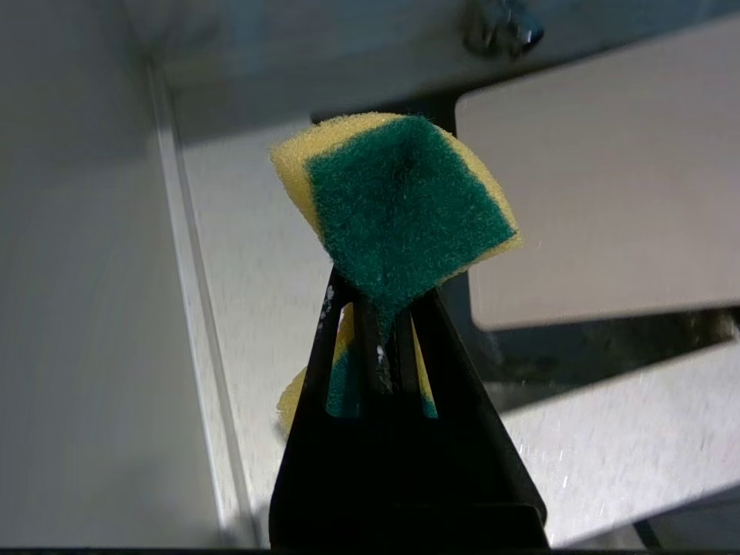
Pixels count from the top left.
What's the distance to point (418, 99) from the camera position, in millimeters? About 607 mm
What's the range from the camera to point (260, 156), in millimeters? About 520 mm
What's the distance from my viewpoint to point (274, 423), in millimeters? About 370 mm
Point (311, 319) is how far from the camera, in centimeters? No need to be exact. About 42 cm
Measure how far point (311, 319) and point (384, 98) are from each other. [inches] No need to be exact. About 12 in
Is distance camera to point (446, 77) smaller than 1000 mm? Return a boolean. True
